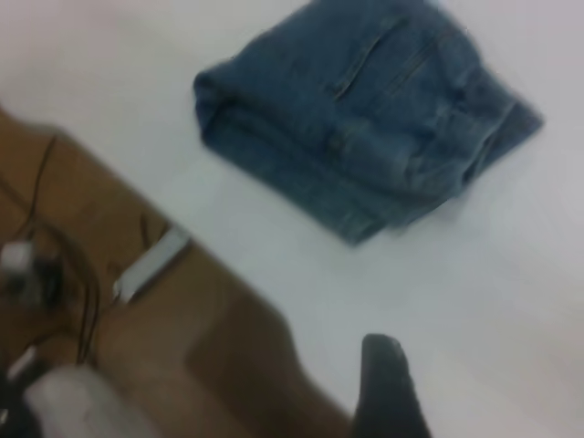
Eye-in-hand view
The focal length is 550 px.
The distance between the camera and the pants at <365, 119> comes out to 20.5 inches.
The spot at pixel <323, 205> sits 19.2 inches from the camera.
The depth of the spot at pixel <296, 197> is 19.5 inches.
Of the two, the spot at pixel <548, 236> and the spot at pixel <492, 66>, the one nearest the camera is the spot at pixel <548, 236>.
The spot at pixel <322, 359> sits 16.7 inches from the camera.
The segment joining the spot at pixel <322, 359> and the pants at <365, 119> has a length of 8.9 inches.
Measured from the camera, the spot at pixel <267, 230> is 19.1 inches away.
